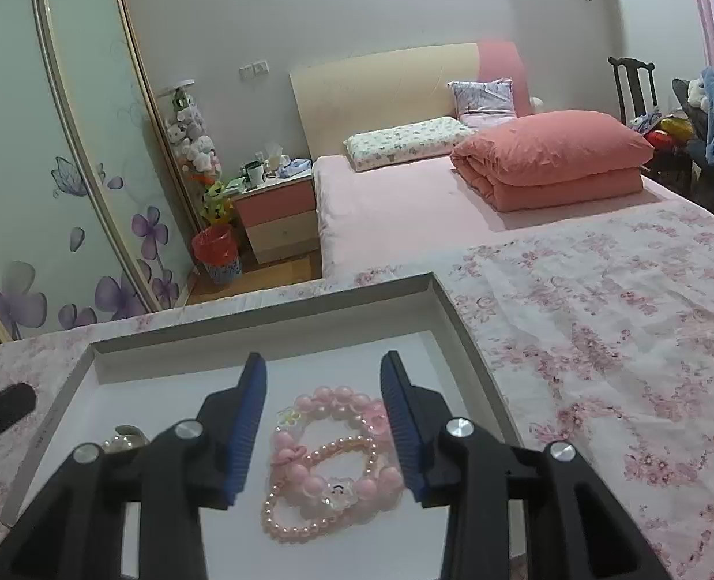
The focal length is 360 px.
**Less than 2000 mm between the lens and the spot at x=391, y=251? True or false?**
true

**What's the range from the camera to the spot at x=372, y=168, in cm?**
About 167.6 cm from the camera.

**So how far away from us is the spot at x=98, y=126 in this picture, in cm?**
The camera is 121.9 cm from the spot at x=98, y=126.

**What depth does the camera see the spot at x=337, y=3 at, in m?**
Estimated at 1.591 m.

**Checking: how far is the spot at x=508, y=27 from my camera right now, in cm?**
171.2 cm.

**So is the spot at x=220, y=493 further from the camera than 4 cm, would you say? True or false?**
true

